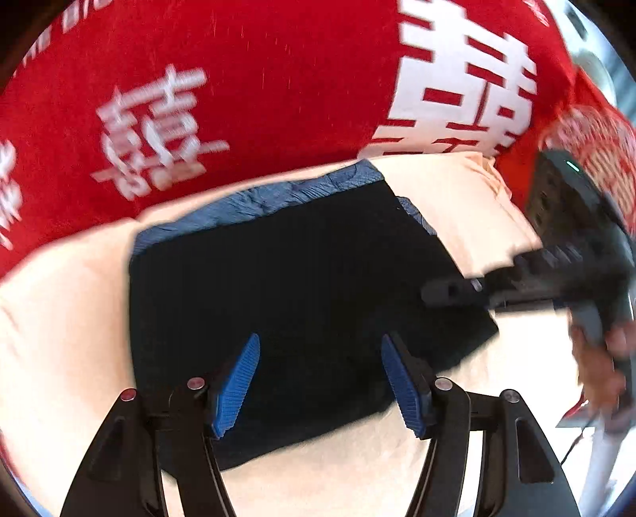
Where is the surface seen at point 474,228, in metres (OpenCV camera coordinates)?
(0.210, -0.058, 0.286)

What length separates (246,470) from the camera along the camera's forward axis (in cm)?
14.9

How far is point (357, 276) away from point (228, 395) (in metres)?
0.151

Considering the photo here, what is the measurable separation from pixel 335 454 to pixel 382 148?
1.185ft

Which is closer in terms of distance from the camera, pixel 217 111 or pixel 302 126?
pixel 217 111

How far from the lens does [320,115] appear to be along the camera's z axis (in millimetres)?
231

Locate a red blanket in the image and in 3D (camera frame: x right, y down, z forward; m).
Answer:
(238, 80), at (-0.079, -0.184, 0.173)

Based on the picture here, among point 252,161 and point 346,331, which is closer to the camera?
point 346,331

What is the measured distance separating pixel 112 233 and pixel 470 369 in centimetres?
46.9

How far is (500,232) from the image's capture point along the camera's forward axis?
293mm

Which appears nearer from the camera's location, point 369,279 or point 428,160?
point 369,279

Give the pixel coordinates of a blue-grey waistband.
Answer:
(278, 195)

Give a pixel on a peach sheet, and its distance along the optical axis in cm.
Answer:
(456, 191), 31.5 cm

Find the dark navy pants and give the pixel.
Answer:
(298, 286)

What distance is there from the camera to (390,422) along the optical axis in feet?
0.574

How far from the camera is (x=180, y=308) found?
0.611ft

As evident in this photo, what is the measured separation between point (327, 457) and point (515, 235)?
394 millimetres

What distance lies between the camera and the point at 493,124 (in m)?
0.290

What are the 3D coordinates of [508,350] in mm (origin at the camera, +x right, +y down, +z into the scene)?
(221, 93, 216)

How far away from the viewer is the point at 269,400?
16.3 cm

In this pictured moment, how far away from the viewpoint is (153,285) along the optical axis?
0.632 feet
